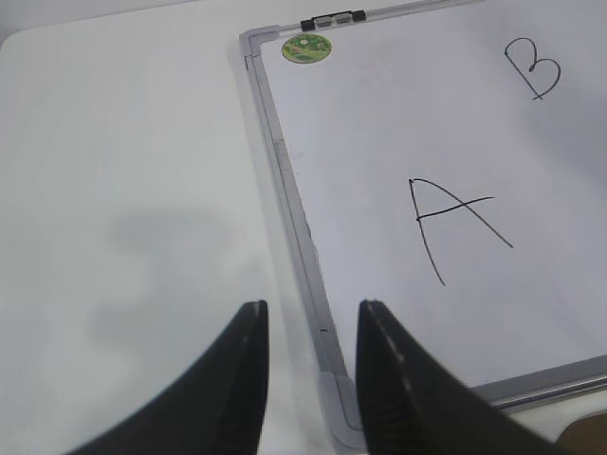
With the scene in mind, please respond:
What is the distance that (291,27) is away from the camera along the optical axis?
1.948 ft

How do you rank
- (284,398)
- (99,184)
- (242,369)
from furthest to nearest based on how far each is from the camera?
(99,184) → (284,398) → (242,369)

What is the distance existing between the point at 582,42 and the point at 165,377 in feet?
1.871

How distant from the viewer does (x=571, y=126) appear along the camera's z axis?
463 mm

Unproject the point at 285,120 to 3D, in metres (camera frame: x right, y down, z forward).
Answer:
(-0.019, -0.096, 0.489)

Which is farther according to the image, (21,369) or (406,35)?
(406,35)

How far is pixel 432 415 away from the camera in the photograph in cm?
7.1

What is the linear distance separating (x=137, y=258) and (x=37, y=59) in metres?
0.356

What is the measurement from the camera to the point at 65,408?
1.055ft

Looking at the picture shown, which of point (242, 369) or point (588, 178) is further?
point (588, 178)

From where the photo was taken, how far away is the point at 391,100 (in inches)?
19.70

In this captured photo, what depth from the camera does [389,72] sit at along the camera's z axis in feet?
1.740

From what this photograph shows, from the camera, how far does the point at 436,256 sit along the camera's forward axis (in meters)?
0.378

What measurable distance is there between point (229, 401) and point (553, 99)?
1.694 ft

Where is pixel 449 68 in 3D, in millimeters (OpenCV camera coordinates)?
(164, -162, 530)

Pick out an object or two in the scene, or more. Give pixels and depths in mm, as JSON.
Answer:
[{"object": "bare table", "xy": [124, 190], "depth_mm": 444}, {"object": "blackboard", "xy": [295, 203], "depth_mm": 421}]

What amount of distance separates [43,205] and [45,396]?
0.184 meters

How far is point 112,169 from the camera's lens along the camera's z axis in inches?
18.15
